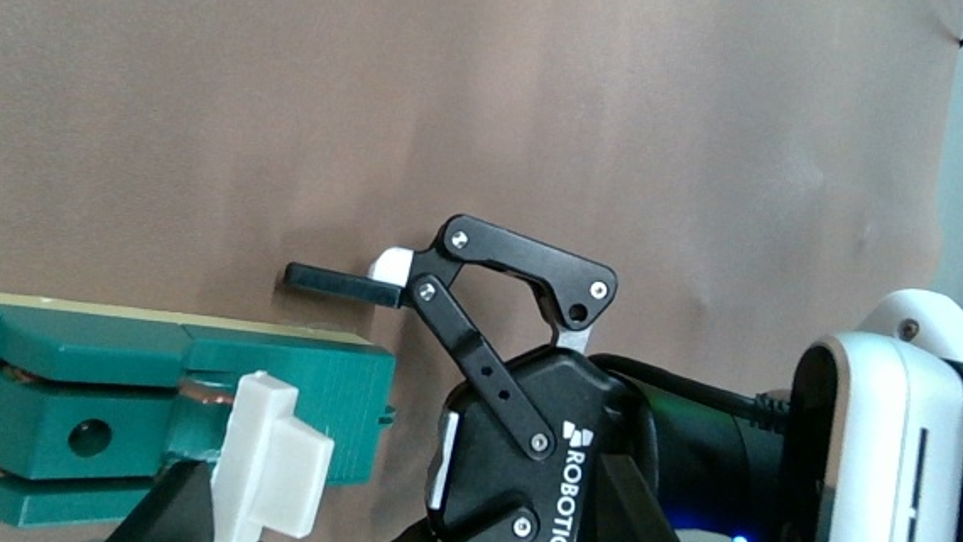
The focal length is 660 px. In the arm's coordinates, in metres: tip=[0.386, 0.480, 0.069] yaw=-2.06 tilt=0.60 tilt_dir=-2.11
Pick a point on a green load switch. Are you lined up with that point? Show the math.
Green load switch: pixel (65, 404)
Where the gripper would land if lowered vertically: (328, 406)
Offset right in the picture ~ -0.070 m
Offset up in the picture ~ 0.025 m
Picture right, in the arm's axes = (cos(yaw), sin(yaw)) = (cos(-2.06), sin(-2.06)) = (-0.470, -0.883)
Picture up, in the arm's axes = (-sin(yaw), cos(yaw)) = (0.883, -0.470)
Move = offset right * picture right + offset up * picture up = -0.070 * (-0.470, -0.883) + 0.025 * (0.883, -0.470) = (0.055, 0.050) m
Goal = tip + move = (0.386, 0.480) + (0.055, 0.050) = (0.441, 0.530) m
Distance to move = sqrt(0.055**2 + 0.050**2) = 0.074 m
Lined up (within 0.02 m)? 0.074 >= 0.02, so no
